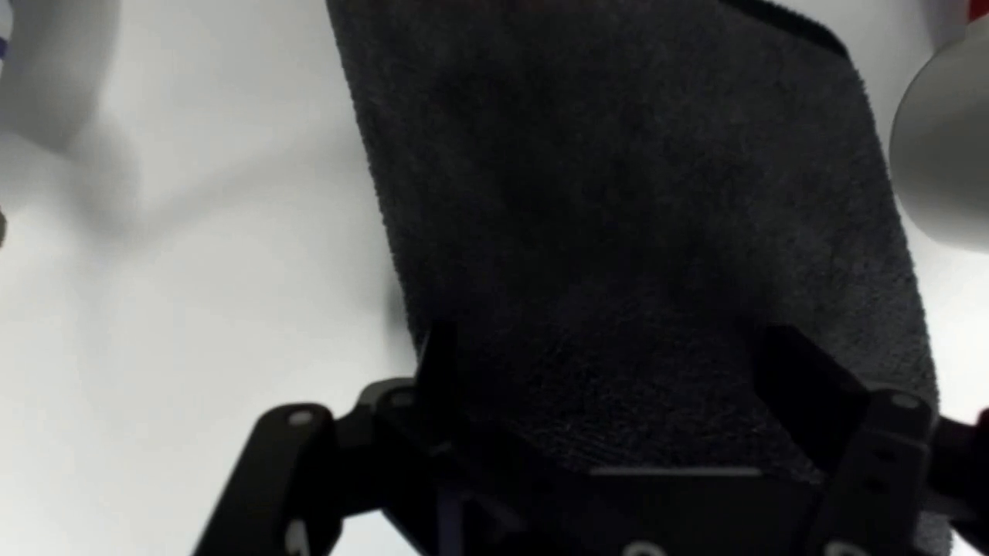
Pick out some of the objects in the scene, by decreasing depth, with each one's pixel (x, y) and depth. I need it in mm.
- black cloth: [595, 194]; 165 mm
- white cup: [939, 147]; 165 mm

